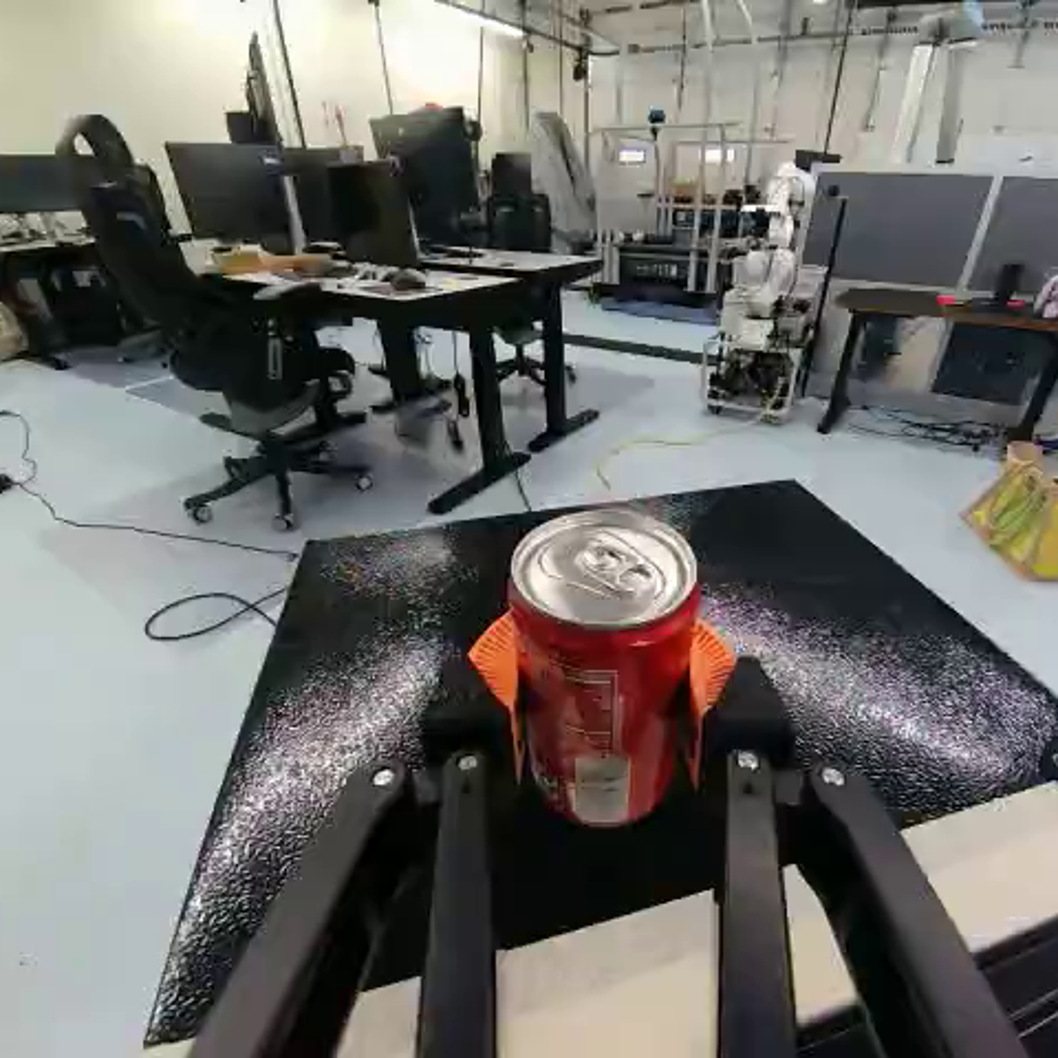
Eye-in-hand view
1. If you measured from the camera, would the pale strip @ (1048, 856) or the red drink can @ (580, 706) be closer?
The red drink can.
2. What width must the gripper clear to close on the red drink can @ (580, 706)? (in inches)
2.0 in.
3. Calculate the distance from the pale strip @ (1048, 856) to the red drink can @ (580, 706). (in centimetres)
24.0 cm.
